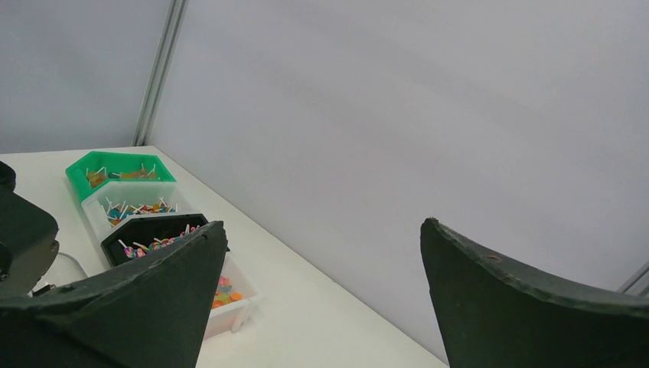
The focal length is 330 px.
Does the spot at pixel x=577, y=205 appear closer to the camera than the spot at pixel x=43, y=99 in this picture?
yes

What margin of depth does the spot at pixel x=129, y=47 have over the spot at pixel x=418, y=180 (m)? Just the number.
0.137

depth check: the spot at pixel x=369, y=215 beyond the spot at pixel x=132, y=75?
no

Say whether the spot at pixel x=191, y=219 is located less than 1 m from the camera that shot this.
yes

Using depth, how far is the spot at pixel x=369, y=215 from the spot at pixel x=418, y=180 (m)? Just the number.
0.139

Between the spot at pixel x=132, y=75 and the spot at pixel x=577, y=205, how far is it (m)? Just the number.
1.082

